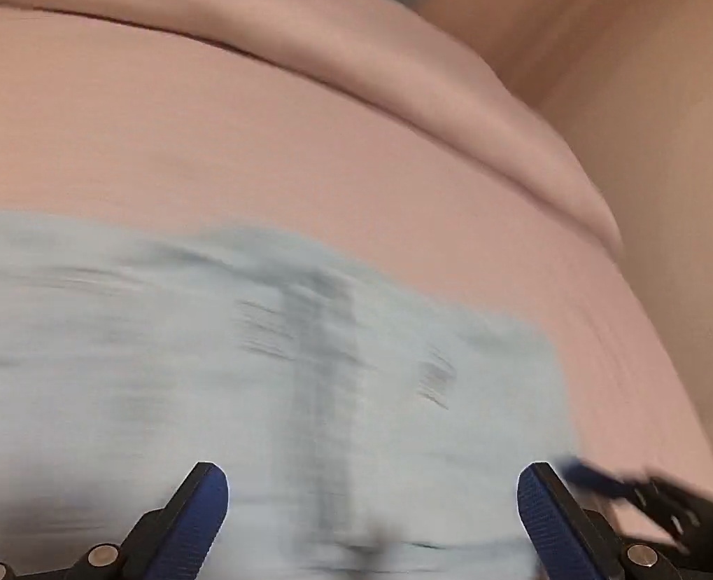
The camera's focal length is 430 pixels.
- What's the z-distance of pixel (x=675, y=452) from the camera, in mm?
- Around 412mm.
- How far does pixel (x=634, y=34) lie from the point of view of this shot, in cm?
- 103.4cm or so.
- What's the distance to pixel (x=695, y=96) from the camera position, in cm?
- Around 85.7cm.
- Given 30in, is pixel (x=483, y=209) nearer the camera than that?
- yes
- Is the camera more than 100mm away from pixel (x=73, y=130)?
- yes
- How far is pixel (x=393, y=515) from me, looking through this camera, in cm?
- 17.2cm or so.
